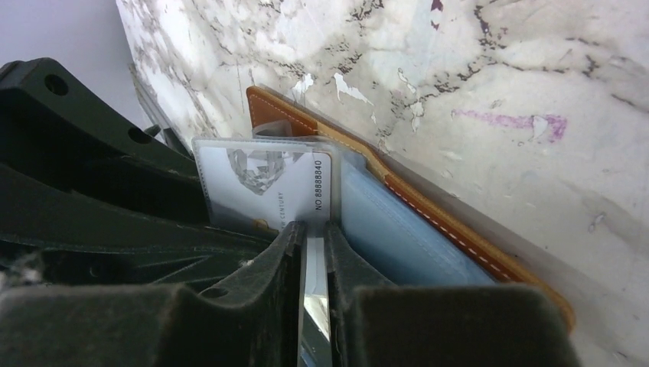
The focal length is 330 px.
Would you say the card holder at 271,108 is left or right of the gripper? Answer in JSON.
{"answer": "left"}
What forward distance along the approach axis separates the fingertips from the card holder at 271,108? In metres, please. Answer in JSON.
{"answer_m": 0.048}
